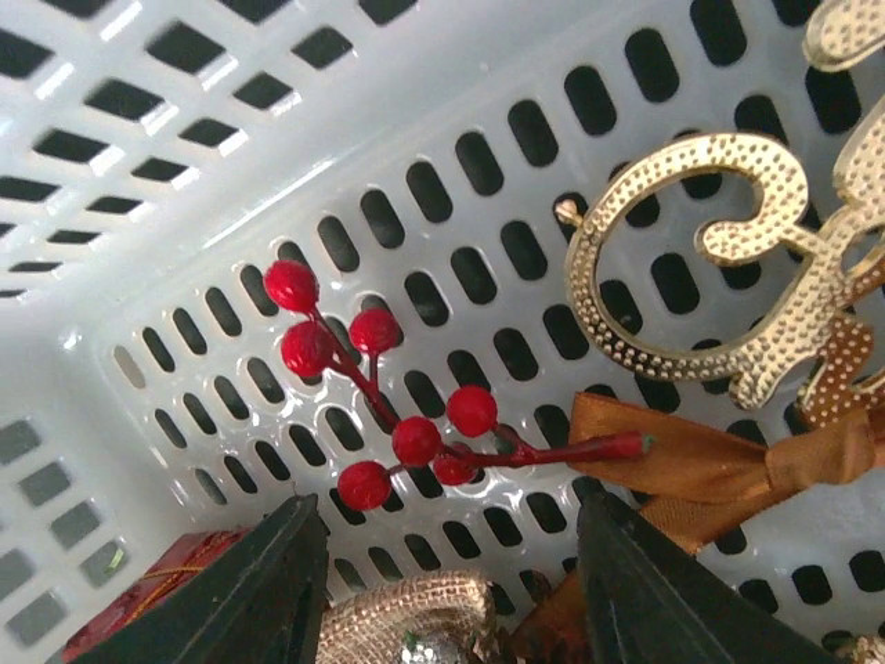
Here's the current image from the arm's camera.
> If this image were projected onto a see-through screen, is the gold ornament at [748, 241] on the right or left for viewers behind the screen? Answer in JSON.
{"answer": "left"}
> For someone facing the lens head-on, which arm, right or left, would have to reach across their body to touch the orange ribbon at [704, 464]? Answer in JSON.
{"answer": "right"}
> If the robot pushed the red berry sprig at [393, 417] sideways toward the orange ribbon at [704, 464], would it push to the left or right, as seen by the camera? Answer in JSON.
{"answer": "right"}
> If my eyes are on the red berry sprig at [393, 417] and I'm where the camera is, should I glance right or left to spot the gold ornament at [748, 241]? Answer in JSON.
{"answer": "right"}
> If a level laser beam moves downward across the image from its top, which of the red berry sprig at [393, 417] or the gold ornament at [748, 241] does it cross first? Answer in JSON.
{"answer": "the gold ornament"}
